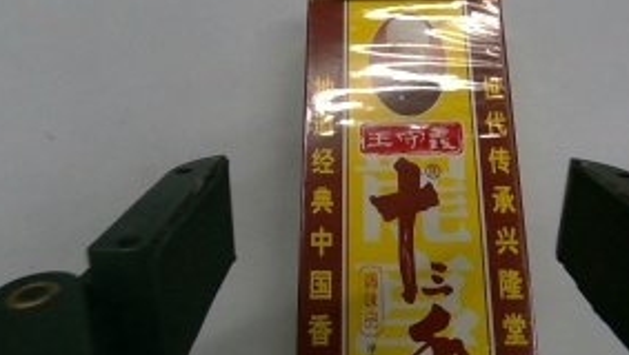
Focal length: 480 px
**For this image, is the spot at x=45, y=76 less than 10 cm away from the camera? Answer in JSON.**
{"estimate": false}

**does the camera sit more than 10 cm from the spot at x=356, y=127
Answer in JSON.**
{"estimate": true}

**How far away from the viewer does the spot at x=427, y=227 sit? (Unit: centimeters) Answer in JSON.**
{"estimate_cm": 12.4}

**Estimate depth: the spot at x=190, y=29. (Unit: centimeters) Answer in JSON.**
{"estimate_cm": 17.6}

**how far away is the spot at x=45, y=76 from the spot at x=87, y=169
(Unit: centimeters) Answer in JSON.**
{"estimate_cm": 4.0}

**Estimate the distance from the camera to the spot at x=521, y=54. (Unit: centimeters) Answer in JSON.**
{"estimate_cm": 16.2}

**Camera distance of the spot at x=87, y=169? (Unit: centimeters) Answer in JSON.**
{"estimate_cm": 16.5}

